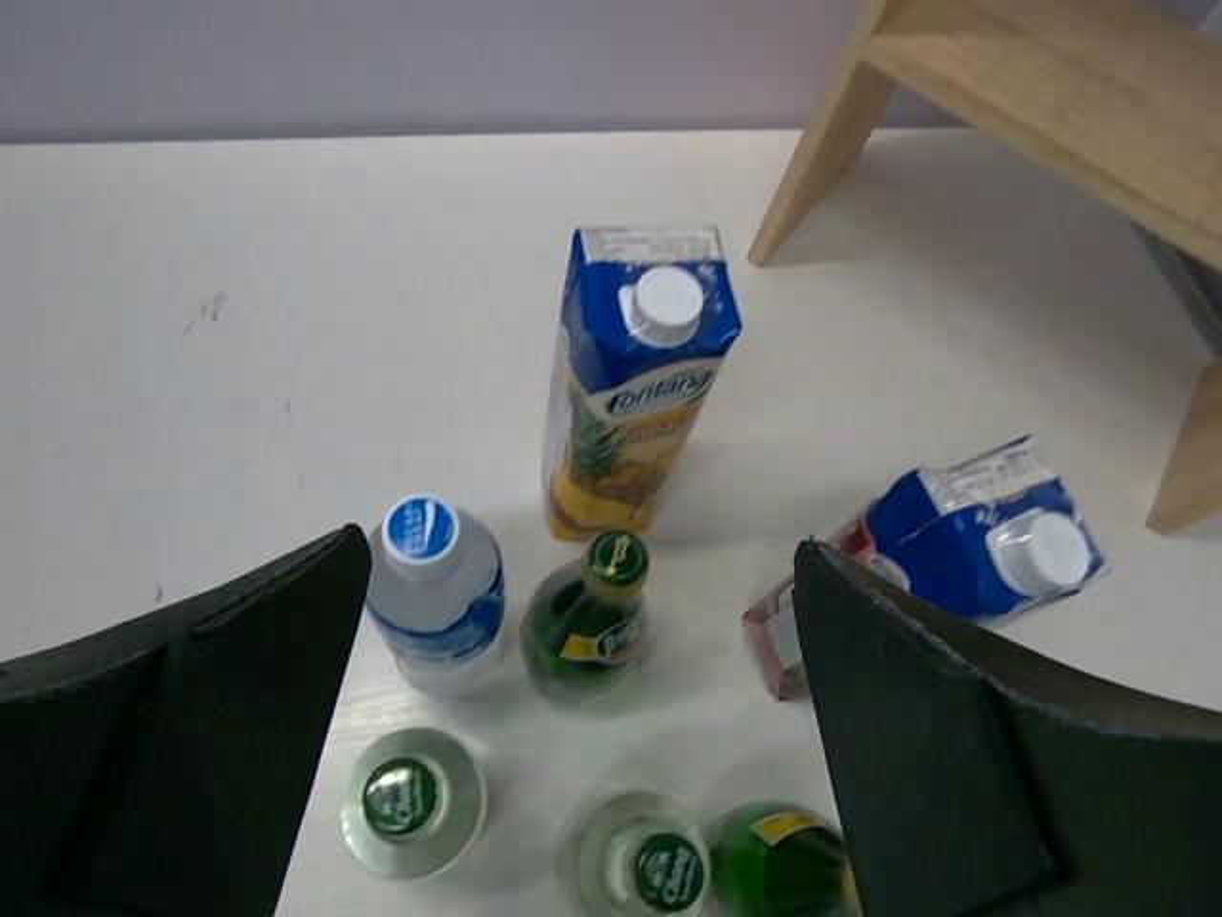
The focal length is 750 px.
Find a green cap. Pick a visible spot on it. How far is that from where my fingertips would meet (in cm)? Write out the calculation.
Where the fingertips would meet: pixel (578, 552), depth ≈ 14.9 cm
Green cap: pixel (669, 868), depth ≈ 27.8 cm
Forward = object depth − fingertip depth = 27.8 − 14.9 = 12.9 cm
Right of the fingertips ≈ 2.9 cm
Down from the fingertips ≈ 13.4 cm
Straight-line distance = √(forward² + right² + down²) = √(12.9² + 2.9² + 13.4²) = 18.8 cm
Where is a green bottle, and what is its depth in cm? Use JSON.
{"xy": [583, 621], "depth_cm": 35.2}
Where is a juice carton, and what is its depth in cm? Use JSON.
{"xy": [652, 325], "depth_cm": 30.7}
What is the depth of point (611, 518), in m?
0.470
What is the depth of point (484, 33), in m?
0.581
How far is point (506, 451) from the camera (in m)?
0.530
